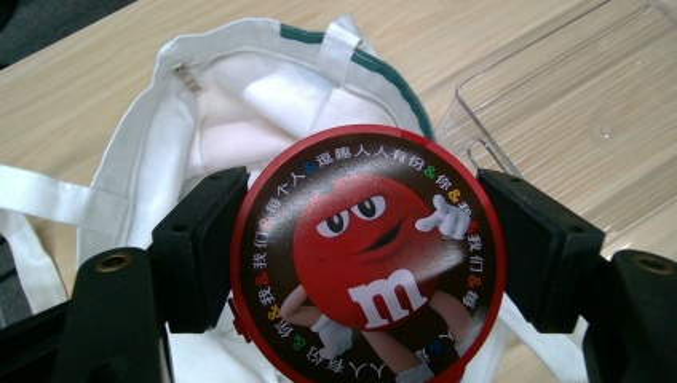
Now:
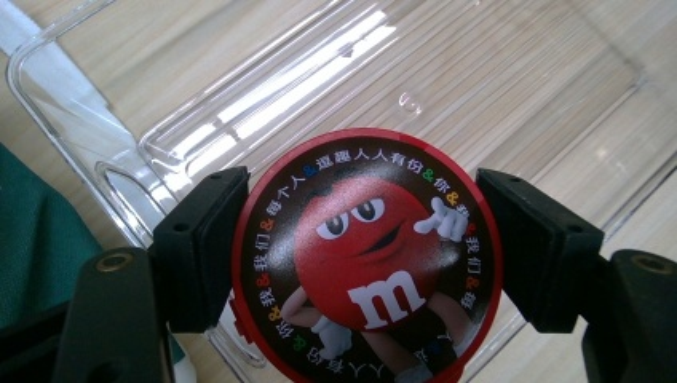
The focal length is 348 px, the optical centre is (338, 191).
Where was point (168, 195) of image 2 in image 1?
hidden
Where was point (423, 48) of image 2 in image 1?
[613, 94]
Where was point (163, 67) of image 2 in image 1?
[446, 90]
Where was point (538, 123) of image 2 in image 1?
out of view
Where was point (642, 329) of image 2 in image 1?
on the gripper
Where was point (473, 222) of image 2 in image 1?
on the gripper
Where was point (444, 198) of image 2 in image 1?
moved
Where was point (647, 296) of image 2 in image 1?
on the gripper
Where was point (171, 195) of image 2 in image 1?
hidden
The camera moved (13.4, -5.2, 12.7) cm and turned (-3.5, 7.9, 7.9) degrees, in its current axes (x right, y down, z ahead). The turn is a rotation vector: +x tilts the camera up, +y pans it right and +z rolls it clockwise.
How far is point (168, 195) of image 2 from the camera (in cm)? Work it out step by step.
In image 1: hidden, so can't triangulate
Depth by eye ~ 17.5 cm
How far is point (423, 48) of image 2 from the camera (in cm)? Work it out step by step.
In image 1: (613, 94)
Lens distortion: small
With the camera's turn undone = (613, 94) rotated by (3.5, -7.9, -7.9) degrees = (531, 49)
Shift in x = 531 - 423 = 108 px
Pixels from centre = 531 - 338 = 193 px
Depth = (focal length * move right - pixels from centre * move ahead) / shift = (348 * 13.4 - 193 * 12.7) / 108 = (4663.2 - 2451.1) / 108 = 2212.1 / 108 = 20.5 cm
